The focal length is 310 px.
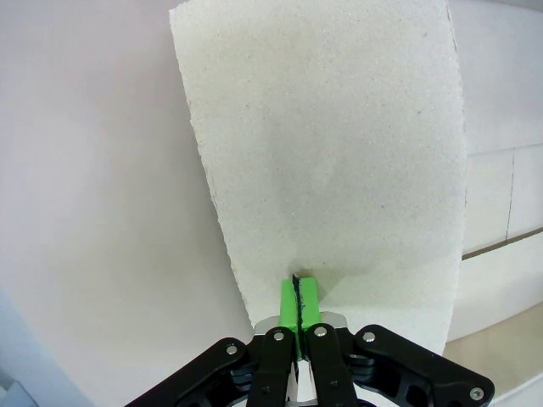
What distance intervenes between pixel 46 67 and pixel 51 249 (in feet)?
0.590

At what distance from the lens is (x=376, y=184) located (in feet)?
0.414

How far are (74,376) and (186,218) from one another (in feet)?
1.172

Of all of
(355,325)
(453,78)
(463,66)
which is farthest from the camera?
(463,66)

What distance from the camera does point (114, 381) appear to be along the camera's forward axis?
34.0 centimetres

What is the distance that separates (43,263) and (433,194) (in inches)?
14.03

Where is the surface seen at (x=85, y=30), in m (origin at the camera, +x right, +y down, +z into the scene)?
(-0.145, -0.139, 0.183)

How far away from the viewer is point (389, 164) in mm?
122

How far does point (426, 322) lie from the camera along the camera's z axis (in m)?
0.151

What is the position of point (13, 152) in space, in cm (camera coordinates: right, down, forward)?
(-24.8, -5.3, 22.1)

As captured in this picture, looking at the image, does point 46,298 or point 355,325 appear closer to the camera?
point 355,325

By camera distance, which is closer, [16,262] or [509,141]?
[509,141]

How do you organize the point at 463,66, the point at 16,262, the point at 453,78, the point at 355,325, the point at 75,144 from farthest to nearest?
the point at 16,262, the point at 75,144, the point at 463,66, the point at 355,325, the point at 453,78

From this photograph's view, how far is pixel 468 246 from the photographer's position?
0.240m

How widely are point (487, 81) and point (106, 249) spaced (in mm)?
359

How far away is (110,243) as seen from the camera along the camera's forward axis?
0.252 m

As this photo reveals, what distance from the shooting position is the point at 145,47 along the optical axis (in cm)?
19.0

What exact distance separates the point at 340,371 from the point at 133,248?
22.4cm

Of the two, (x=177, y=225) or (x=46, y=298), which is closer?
(x=177, y=225)

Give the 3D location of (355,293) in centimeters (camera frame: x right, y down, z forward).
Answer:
(4.4, 4.5, 14.9)

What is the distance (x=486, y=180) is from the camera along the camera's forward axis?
0.216m

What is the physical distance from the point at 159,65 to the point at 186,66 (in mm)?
97

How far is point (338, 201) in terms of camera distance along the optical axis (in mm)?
132
